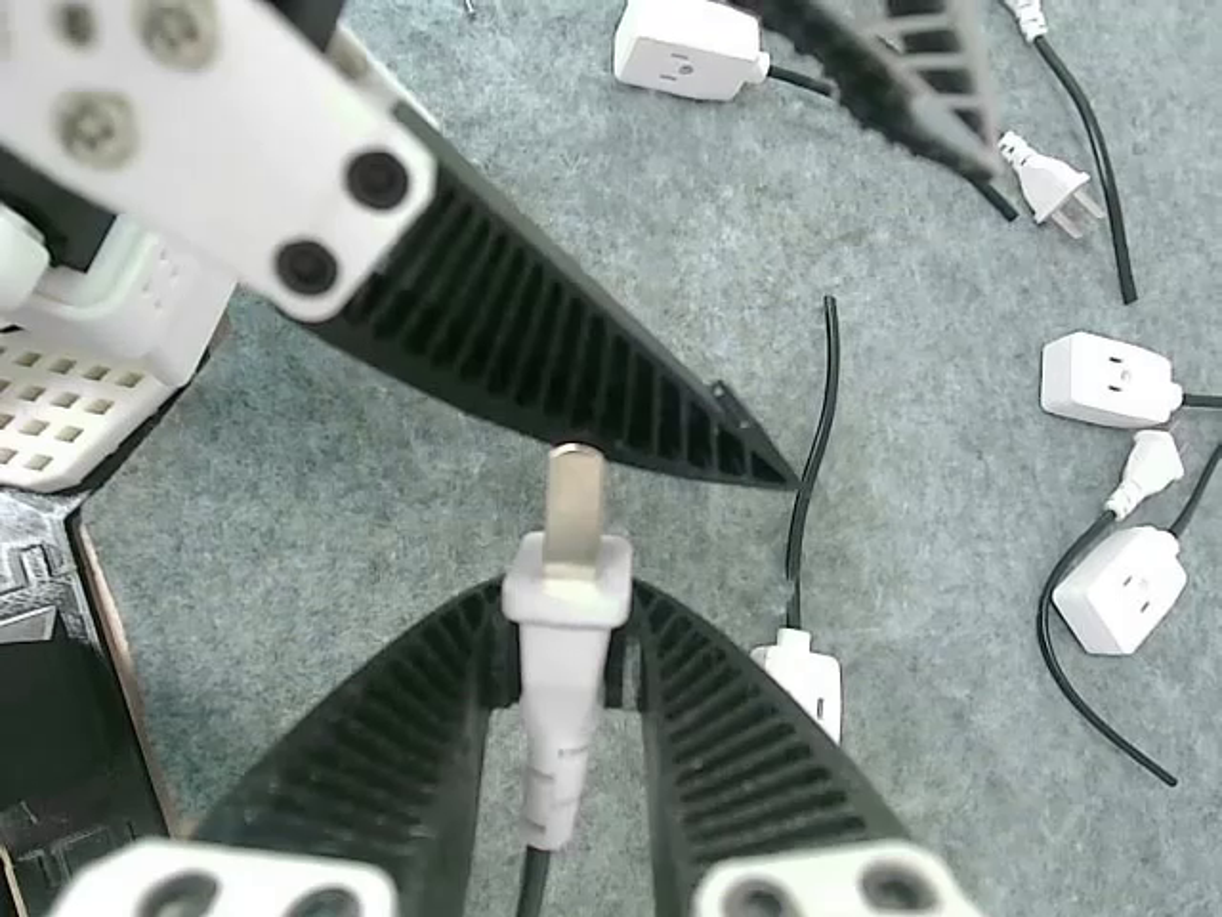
wondering how long the white socket block located at (x=1121, y=591) is
Measure in cm.
=> The length of the white socket block located at (x=1121, y=591) is about 5.8 centimeters.
The white plug located at (x=694, y=48) is how far from the white socket block located at (x=1121, y=591)? Measure in cm.
=> The white socket block located at (x=1121, y=591) and the white plug located at (x=694, y=48) sit about 25.7 centimeters from each other.
Let me know the depth of the white socket block located at (x=1121, y=591). Measure in cm.
=> Looking through the camera, the white socket block located at (x=1121, y=591) is about 32.8 centimeters away.
